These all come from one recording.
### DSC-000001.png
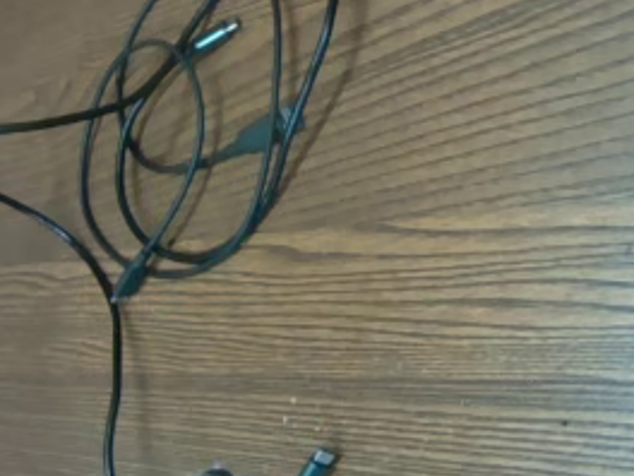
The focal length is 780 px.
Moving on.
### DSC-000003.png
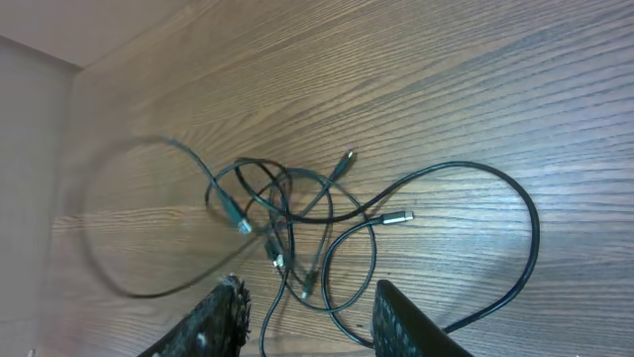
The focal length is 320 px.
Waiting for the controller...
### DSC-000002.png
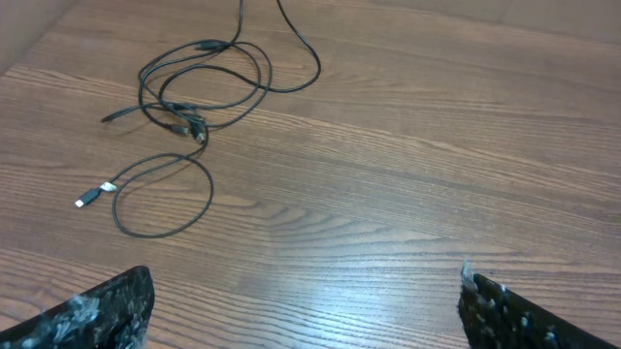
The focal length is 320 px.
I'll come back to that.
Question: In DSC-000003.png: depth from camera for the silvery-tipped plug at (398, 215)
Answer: Approximately 31.8 centimeters

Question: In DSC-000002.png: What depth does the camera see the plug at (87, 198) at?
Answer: Approximately 40.2 centimeters

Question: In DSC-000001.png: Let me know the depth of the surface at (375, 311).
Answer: Approximately 37.1 centimeters

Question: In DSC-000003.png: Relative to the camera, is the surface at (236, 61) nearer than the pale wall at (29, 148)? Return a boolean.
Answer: True

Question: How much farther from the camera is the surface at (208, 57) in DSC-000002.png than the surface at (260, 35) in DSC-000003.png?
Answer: 9.1 centimeters

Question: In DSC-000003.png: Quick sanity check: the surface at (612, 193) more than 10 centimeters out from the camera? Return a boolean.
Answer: True

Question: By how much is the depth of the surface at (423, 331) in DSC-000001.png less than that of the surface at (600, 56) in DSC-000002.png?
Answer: 31.2 centimeters

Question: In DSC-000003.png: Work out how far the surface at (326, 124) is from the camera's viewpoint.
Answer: Approximately 38.6 centimeters

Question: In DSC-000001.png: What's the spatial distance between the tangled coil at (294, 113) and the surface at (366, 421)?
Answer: Approximately 16.0 centimeters

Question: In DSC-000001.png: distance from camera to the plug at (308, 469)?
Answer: Approximately 38.2 centimeters

